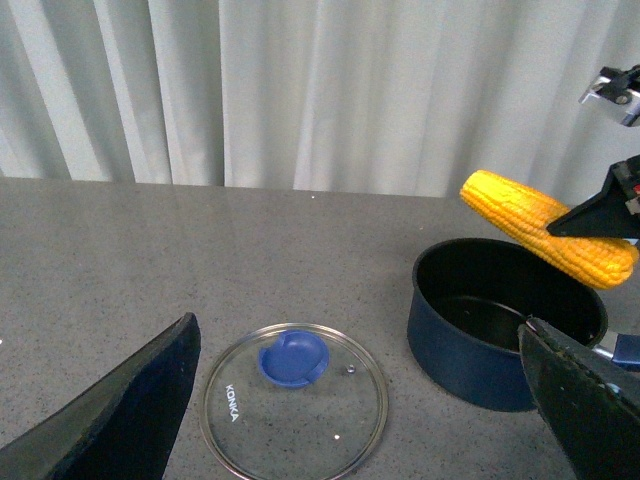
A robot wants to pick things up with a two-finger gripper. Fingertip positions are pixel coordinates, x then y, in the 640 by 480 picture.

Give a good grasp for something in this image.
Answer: [[248, 383], [339, 378]]

